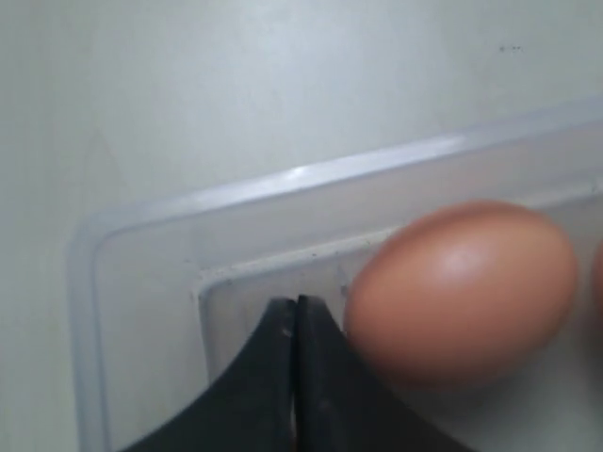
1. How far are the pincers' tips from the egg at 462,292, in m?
0.042 meters
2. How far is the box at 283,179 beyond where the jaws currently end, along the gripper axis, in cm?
5.2 centimeters
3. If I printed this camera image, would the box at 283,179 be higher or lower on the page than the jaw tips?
higher
